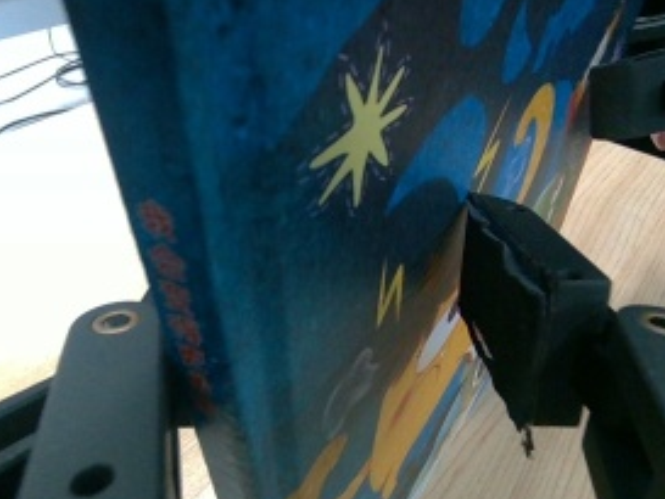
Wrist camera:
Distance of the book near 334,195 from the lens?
6.4 cm from the camera.

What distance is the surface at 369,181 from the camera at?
That's 7.0 cm.

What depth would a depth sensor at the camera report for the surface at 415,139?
Approximately 7.6 cm.

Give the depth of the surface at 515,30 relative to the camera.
9.6 cm from the camera.

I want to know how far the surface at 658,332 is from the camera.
Close to 6.7 cm.

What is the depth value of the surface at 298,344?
Depth: 7.1 cm.

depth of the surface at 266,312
Roughly 6.3 cm from the viewpoint.

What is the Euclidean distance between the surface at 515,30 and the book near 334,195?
Roughly 5.6 cm.

